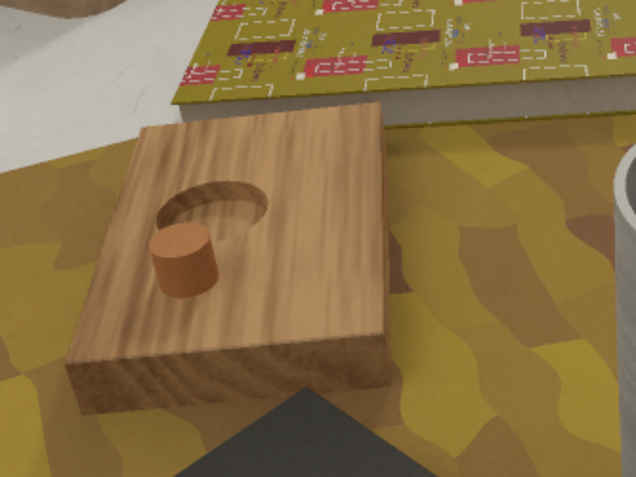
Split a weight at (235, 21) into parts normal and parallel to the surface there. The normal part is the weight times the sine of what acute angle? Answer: 90 deg
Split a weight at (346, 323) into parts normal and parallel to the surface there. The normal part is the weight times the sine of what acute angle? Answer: 90 deg
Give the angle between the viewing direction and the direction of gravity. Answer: 56 deg
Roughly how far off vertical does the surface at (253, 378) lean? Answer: 0 deg
